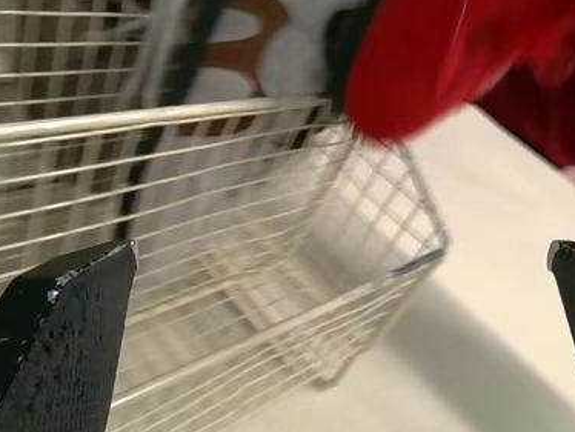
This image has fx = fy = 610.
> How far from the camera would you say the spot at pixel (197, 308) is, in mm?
Along the camera's viewing axis, the spot at pixel (197, 308) is 318 mm out.
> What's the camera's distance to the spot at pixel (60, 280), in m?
The distance from the camera to the spot at pixel (60, 280) is 0.074 m.
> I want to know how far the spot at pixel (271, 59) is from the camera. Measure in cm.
The estimated depth of the spot at pixel (271, 59) from the camera is 21.7 cm.
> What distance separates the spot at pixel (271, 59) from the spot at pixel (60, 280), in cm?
distance from the spot at pixel (271, 59) to the spot at pixel (60, 280) is roughly 15.9 cm
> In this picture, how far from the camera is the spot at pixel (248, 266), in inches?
The depth of the spot at pixel (248, 266) is 13.3 in.
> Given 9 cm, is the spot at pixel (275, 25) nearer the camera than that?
Nope
